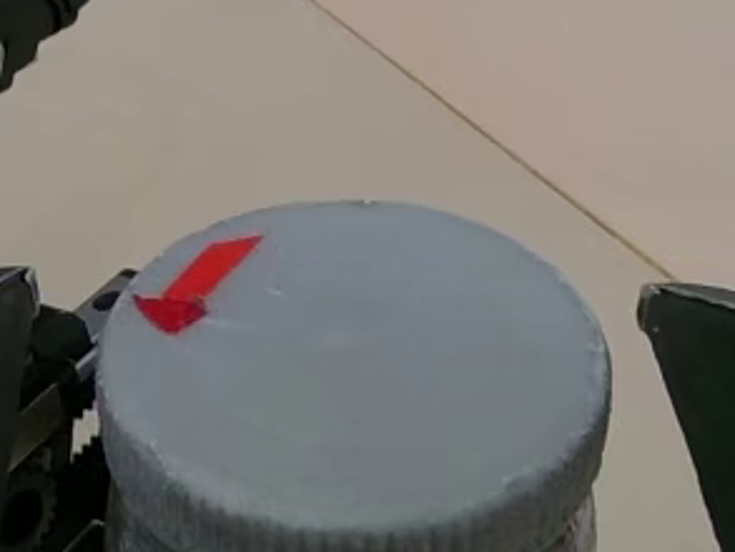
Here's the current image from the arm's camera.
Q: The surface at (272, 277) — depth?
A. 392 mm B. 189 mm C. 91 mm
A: C
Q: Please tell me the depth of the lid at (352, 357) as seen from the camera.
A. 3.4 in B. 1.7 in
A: A
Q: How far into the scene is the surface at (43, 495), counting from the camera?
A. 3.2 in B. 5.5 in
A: B
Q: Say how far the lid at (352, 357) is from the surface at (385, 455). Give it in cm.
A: 1.0 cm
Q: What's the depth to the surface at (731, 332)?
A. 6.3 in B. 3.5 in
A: B
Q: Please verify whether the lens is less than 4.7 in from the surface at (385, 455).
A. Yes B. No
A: A
